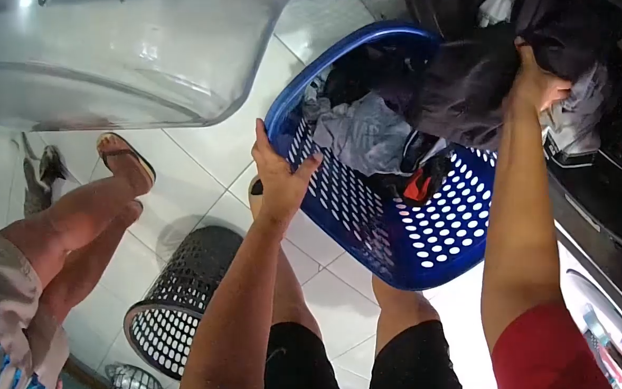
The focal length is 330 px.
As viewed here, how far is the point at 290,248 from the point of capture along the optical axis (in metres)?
1.064

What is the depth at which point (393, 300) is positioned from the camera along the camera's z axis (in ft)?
1.947

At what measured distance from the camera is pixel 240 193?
944 mm

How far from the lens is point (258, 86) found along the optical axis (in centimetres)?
80.0

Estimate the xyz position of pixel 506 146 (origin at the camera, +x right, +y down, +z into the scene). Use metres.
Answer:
(0.209, -0.053, 0.303)

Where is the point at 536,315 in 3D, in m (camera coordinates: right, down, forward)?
(0.180, 0.103, 0.207)

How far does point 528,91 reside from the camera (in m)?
0.294

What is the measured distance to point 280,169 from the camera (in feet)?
1.375

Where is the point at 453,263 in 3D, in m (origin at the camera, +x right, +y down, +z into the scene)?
(0.269, 0.135, 0.573)

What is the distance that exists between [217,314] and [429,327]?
40.1 cm

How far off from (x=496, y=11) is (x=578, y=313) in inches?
36.55

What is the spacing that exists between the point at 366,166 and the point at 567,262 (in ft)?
2.112

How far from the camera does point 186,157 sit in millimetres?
915

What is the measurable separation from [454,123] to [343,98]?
1.093 feet

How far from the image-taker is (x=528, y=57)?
12.00 inches

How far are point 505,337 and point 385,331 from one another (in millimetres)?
374

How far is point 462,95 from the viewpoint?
386 millimetres

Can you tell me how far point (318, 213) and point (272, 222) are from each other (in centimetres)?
15.8
